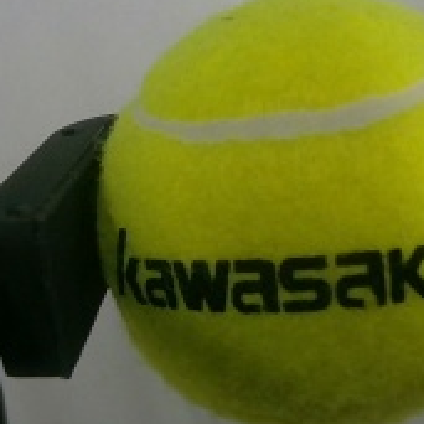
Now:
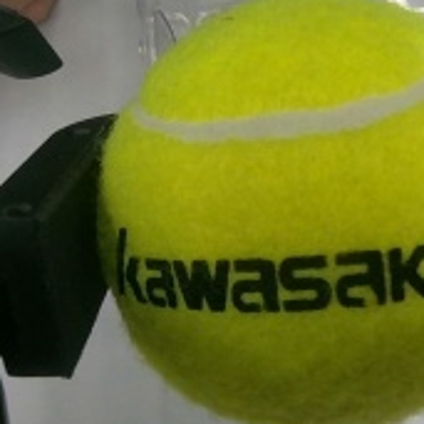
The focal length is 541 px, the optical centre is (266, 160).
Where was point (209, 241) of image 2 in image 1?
moved
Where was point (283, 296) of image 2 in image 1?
moved
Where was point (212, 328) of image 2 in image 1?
moved
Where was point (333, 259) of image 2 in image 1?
moved
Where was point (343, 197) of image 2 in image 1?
moved
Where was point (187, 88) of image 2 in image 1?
moved
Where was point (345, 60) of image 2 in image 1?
moved
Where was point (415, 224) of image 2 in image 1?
moved
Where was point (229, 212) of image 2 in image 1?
moved
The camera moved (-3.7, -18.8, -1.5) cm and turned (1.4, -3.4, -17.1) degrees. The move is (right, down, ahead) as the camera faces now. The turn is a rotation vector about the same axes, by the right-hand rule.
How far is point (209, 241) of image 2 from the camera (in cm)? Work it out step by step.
Match in image 1: it moved, so can't triangulate
Depth by eye ~ 6.6 cm
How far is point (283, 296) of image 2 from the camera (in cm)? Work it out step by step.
Match in image 1: it moved, so can't triangulate
Depth by eye ~ 6.4 cm
